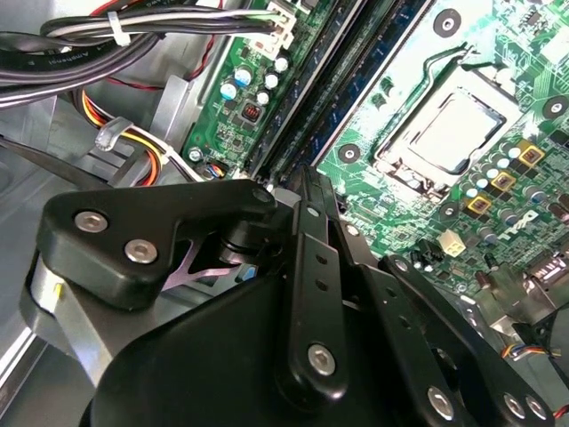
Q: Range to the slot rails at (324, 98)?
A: Roughly 0.175 metres.
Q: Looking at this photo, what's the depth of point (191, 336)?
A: Its depth is about 0.064 metres.
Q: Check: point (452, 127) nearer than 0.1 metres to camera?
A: no
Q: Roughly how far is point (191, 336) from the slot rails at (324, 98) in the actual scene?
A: They're about 0.141 metres apart.
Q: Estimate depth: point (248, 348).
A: Maybe 0.067 metres.
